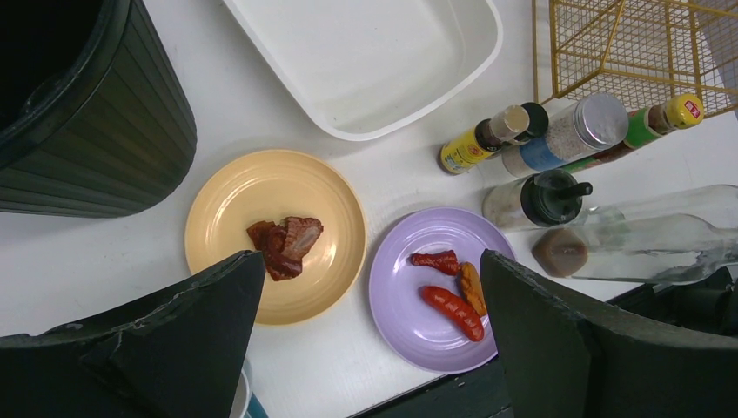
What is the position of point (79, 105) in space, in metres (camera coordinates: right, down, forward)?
(-0.149, -0.054, 0.188)

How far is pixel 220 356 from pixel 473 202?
0.44 m

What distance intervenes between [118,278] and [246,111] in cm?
23.7

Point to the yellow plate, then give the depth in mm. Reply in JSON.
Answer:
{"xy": [226, 192], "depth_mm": 431}

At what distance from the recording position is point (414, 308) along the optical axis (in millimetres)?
465

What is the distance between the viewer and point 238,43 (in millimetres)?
469

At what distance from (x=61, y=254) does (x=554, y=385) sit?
19.38 inches

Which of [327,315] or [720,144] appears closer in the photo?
[327,315]

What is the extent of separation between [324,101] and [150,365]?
44.0 cm

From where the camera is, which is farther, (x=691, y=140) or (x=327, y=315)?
(x=691, y=140)

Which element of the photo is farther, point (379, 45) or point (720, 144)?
point (720, 144)

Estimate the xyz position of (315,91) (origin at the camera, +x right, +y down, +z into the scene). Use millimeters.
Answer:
(-74, -154, 479)

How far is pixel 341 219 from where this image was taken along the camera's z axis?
18.16 inches

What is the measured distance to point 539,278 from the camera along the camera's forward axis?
10.9 centimetres

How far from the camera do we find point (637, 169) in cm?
57.0

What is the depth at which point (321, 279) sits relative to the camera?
0.45 m

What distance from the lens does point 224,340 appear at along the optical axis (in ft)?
0.37

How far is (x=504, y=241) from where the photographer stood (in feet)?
1.58
